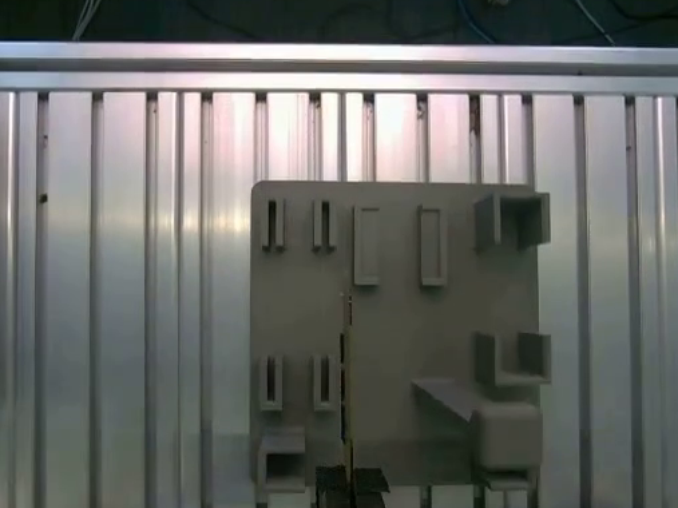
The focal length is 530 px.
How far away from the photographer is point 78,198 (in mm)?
377

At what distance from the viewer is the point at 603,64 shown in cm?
41.5

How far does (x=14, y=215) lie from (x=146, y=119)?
11.9 centimetres

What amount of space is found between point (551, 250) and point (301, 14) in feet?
3.440

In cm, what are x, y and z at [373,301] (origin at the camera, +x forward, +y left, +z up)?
(37.8, -2.4, -3.4)

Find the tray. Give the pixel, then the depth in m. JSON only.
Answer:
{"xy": [423, 333], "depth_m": 0.379}

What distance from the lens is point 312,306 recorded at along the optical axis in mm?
375

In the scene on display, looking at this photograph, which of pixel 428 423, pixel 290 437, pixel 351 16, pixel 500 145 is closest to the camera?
pixel 290 437

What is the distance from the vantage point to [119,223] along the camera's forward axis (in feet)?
1.239

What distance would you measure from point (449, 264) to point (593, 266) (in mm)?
110

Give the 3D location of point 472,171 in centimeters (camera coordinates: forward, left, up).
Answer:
(40.7, -10.0, 6.1)

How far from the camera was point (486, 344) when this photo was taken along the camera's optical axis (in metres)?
0.361

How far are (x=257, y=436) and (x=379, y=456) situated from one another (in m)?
0.087

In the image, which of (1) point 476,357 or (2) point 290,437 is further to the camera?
(1) point 476,357

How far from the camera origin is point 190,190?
1.261ft

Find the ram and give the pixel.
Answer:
(347,374)

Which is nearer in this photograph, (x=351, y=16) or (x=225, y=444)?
(x=225, y=444)

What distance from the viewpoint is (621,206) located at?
407mm

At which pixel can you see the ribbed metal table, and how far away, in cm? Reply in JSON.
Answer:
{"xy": [129, 293], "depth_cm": 37.3}

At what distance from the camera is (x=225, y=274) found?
1.246ft
